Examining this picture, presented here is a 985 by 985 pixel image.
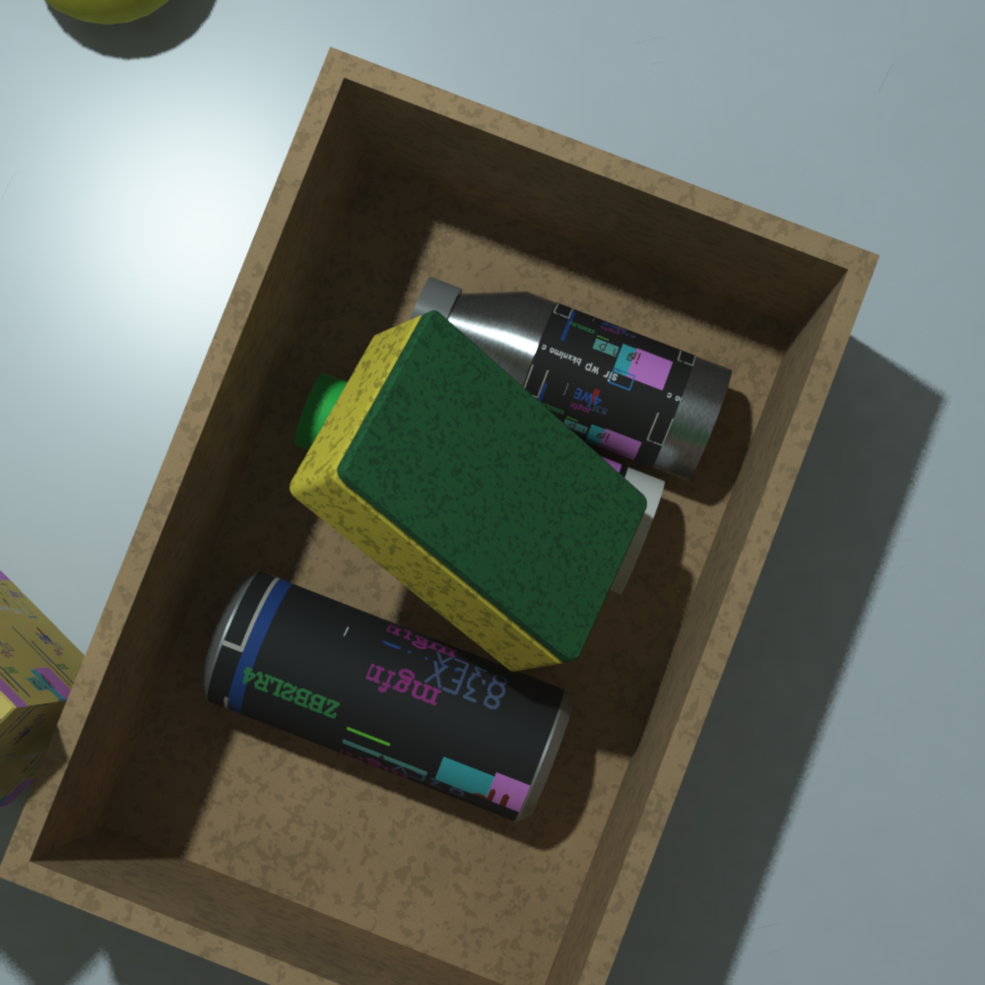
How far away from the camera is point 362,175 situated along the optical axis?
764 millimetres

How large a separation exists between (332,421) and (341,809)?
182mm

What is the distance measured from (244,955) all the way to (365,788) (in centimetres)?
12.9

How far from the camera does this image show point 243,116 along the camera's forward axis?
0.77 m

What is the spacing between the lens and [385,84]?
0.65 m

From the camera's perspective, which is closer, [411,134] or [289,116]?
[411,134]

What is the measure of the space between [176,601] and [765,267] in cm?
25.1

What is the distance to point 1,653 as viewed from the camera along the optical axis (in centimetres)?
63.3

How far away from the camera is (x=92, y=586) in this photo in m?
0.76

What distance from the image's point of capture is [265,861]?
744 mm

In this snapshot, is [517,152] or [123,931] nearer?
[517,152]

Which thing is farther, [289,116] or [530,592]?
[289,116]

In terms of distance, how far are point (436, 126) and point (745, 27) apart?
0.567 ft

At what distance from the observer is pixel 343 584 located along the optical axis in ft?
2.47

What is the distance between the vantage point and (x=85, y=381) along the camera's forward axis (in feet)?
2.50

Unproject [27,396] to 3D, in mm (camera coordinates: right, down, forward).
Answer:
(-186, -38, 761)

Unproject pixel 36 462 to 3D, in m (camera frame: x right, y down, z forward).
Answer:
(-0.182, -0.012, 0.759)
